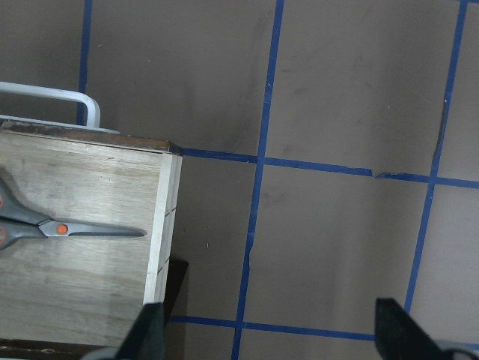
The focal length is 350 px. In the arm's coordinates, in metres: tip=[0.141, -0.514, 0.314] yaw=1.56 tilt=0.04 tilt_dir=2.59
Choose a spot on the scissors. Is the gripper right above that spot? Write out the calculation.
Scissors: pixel (20, 223)
Going straight down, the gripper lands at: (247, 207)
Error right in the picture ~ -0.228 m
Error up in the picture ~ 0.010 m (as if seen from straight overhead; perspective puts the point's pixel below the landing spot)
Picture right, in the arm's axes = (cos(yaw), sin(yaw)) = (cos(1.56), sin(1.56)) = (0.011, 1.000)
Picture up, in the arm's axes = (-sin(yaw), cos(yaw)) = (-1.000, 0.011)
Move = error right * picture right + error up * picture up = -0.228 * (0.011, 1.000) + 0.010 * (-1.000, 0.011) = (-0.013, -0.228) m
New position = tip + move = (0.141, -0.514) + (-0.013, -0.228) = (0.128, -0.742) m
Distance to move = sqrt((-0.013)**2 + (-0.228)**2) = 0.228 m
Lined up (within 0.02 m)? 0.228 >= 0.02, so no
